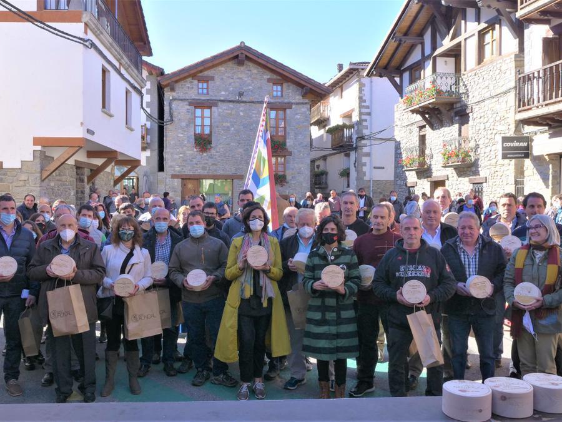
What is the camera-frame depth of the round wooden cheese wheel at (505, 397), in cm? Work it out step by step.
Edges: (485, 379), (532, 414)
Actual size across the view ≈ 27.2 cm
Size in the image = √((532 − 485)² + (414 − 379)²) = 59 px
Focal length ≈ 530 px
Depth = focal length × actual size ÷ size in the image = 530 × 27.2 ÷ 59 = 244.3 cm
